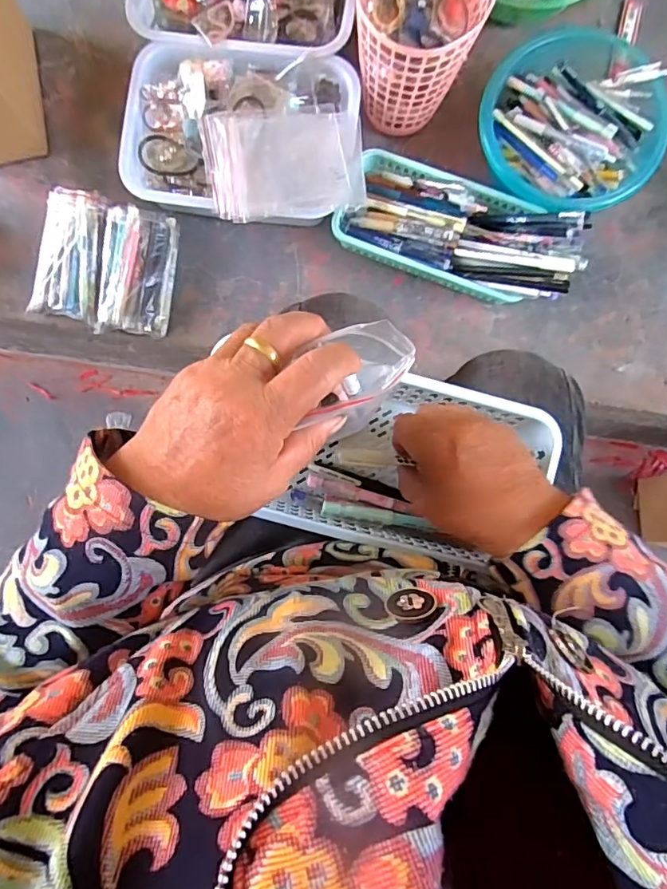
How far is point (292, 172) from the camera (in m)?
0.589
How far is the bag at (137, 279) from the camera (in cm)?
66.1
